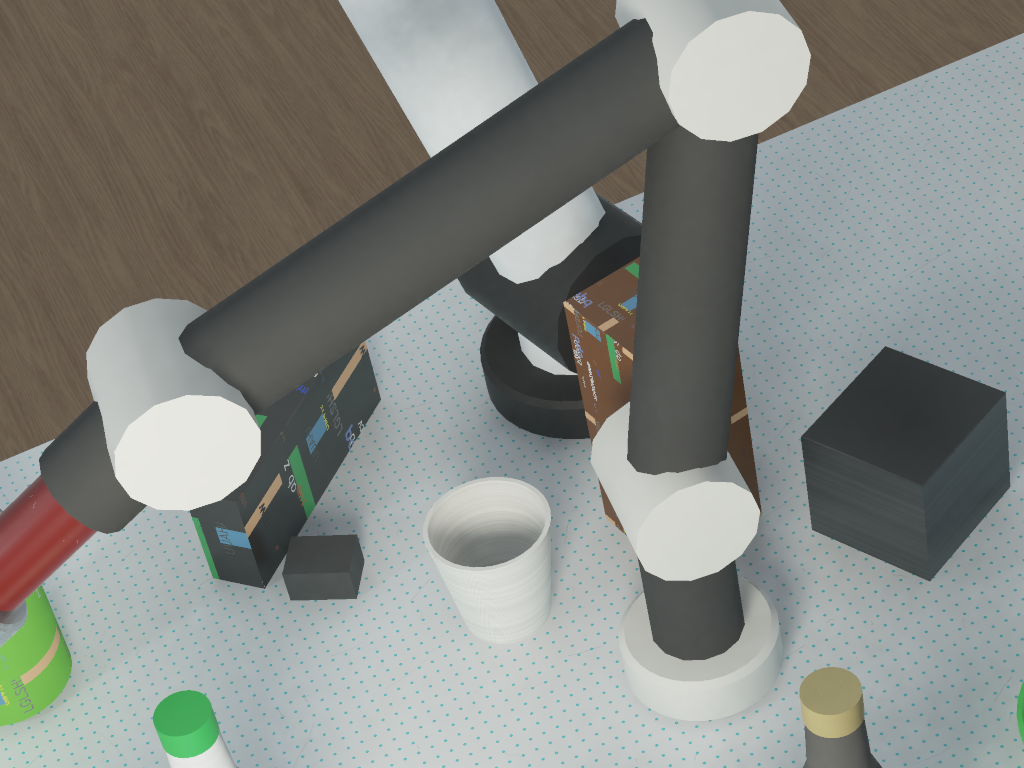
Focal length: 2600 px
Straight-line distance, point 808,473 to the box located at 907,462: 0.07 m.
Looking through the camera, the cup located at 492,538 is about 1.63 m away.
The direct distance between the cup located at 492,538 and the block located at 323,567 works out to 0.11 m.
